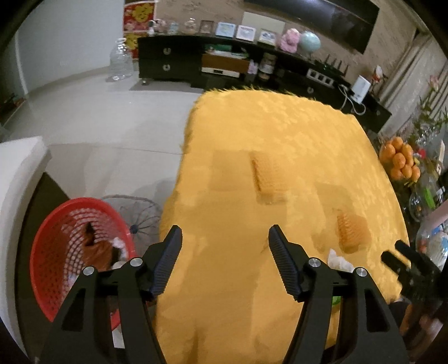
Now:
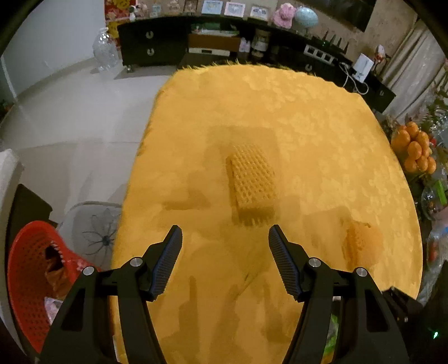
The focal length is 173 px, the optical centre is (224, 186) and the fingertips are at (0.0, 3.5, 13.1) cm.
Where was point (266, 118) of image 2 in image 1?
[276, 135]
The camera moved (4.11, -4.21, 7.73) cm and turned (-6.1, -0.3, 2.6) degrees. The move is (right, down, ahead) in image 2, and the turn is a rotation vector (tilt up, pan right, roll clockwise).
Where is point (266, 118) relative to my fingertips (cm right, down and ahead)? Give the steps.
Same point in image 1: (276, 135)
Lens distortion: too large to triangulate
Estimated depth ≈ 25.8 cm
Right of the camera ≈ 6.8 cm
Down from the camera ≈ -10.9 cm
From the fingertips = (right, down, depth) - fingertips = (6.8, -10.9, 25.8) - (0.0, 3.5, 13.1) = (6.8, -14.4, 12.7) cm
Between the fingers? no
